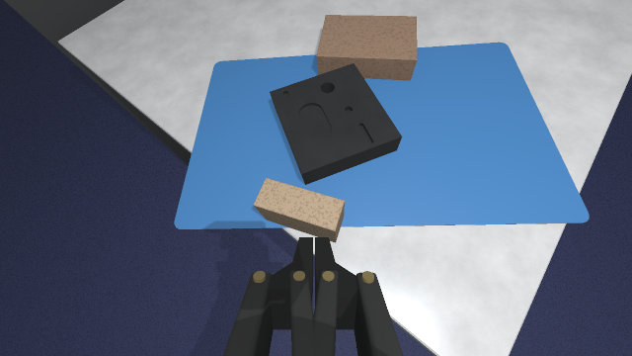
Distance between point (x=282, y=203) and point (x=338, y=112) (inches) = 6.4
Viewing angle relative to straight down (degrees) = 26
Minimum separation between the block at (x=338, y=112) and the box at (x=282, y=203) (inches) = 1.1
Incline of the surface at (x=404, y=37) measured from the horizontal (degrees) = 0
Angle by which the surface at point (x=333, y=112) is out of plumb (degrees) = 90
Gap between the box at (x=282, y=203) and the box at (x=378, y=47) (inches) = 9.2
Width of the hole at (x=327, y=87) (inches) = 0.9
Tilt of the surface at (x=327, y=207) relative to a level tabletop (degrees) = 0
